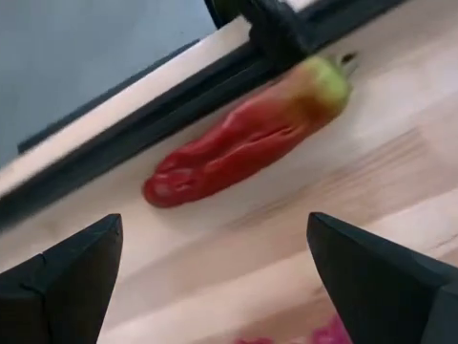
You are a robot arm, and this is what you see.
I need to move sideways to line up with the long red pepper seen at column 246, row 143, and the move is 18 millimeters right.
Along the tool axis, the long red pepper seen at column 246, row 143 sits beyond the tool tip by 59 millimeters.
